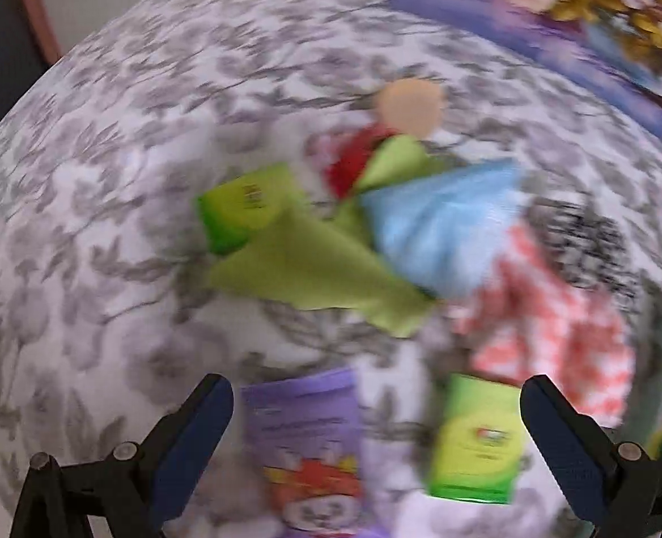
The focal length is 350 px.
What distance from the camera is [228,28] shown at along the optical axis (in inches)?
13.20

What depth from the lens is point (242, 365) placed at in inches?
7.19

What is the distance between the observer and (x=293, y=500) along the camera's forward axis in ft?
0.420

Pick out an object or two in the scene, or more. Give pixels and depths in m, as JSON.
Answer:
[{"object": "lime cloth", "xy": [314, 269], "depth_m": 0.182}, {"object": "purple packet", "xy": [315, 462], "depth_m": 0.142}, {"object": "green packet", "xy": [475, 436], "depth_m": 0.140}, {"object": "blue cloth", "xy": [444, 229], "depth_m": 0.149}, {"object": "pink-and-white checked cloth", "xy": [552, 337], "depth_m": 0.142}, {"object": "floral table", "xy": [92, 229], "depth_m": 0.224}]

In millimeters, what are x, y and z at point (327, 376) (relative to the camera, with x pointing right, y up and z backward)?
(-2, -54, -170)

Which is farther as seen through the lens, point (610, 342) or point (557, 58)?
point (557, 58)

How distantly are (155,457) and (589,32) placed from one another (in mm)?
472

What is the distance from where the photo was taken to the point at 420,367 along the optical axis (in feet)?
0.587

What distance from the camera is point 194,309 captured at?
197 millimetres

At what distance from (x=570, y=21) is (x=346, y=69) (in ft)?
0.858

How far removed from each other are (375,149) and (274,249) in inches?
3.28

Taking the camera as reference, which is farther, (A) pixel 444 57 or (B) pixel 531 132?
(A) pixel 444 57

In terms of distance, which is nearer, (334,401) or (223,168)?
(334,401)

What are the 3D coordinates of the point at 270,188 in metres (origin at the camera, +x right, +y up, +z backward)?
(-0.036, 0.047, -0.201)

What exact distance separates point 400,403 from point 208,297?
12.5 centimetres

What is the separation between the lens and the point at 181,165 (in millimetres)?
241

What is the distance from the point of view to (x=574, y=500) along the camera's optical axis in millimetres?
57

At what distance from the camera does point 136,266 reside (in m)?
0.209
